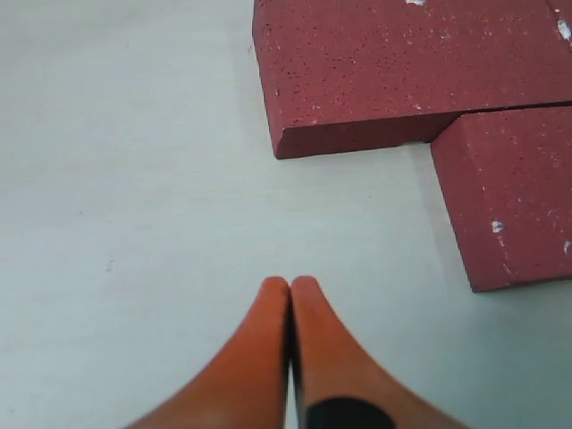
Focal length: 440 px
(1) Check whether the askew brick seen at (x=503, y=163) sits less than 60 centimeters away from the jaw tips. Write 1 for yes and 0 for no.
Solution: 1
